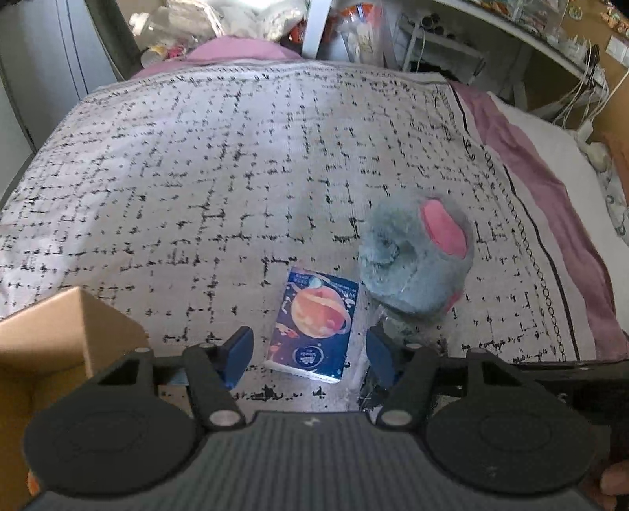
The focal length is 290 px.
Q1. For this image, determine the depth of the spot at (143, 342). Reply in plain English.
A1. From the lens, the spot at (143, 342) is about 17.2 centimetres away.

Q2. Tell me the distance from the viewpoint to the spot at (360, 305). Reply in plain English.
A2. The spot at (360, 305) appears at a camera distance of 22.4 centimetres.

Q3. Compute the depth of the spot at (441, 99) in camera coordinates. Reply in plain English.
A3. In camera coordinates, the spot at (441, 99) has a depth of 44.7 centimetres.

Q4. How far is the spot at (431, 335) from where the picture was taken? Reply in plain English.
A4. The spot at (431, 335) appears at a camera distance of 21.4 centimetres.

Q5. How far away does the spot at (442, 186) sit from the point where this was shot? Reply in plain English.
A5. The spot at (442, 186) sits 30.5 centimetres from the camera.

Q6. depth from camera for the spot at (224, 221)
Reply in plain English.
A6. The camera depth at the spot at (224, 221) is 25.6 centimetres.

